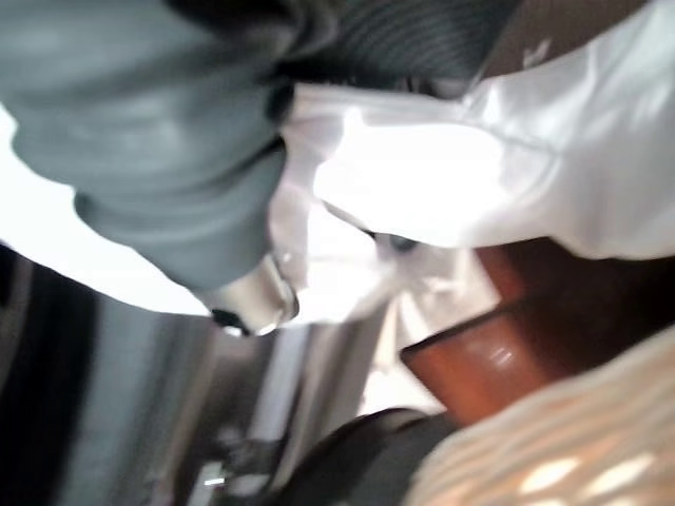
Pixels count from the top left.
the surface at (271, 153) depth value:
2.5 in
the surface at (551, 187) observed depth:
4.8 in
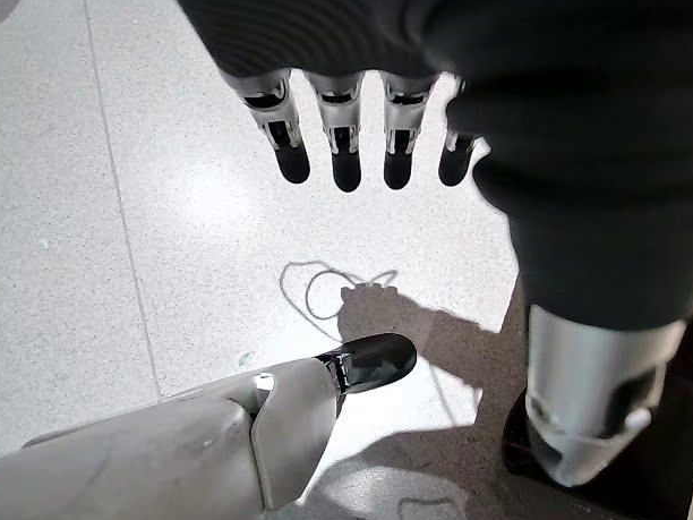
the surface at (362, 250) depth value:
21.2 in
the surface at (62, 122) observed depth:
23.1 in
